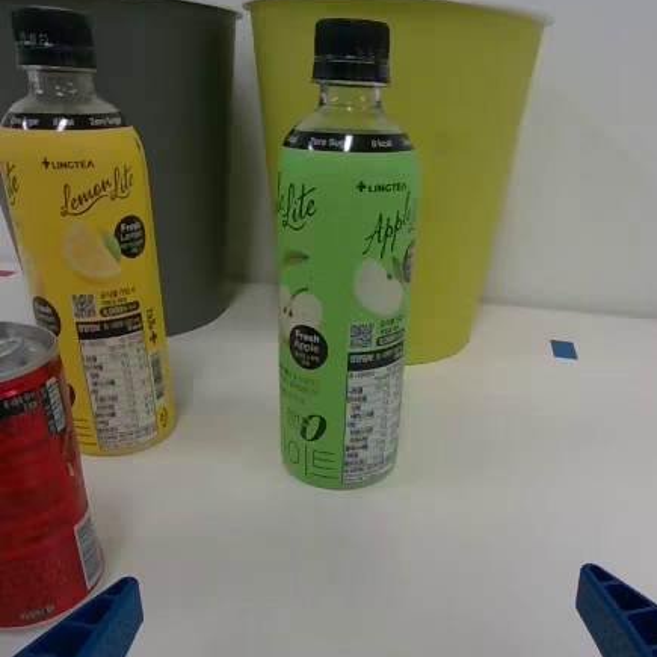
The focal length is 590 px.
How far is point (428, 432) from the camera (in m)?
0.365
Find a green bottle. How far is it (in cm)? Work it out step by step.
Position in the image: (345, 268)
Edge pixels: (348, 18), (348, 488)
Size in the image = 488 - 18 = 470 px
True size ≈ 20.5 cm
Distance from the camera = focal length * true size / size in the image = 590 * 20.5 / 470 = 25.7 cm
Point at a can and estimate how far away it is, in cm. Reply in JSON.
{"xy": [43, 476], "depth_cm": 20.0}
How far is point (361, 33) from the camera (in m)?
0.221
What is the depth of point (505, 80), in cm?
35.9
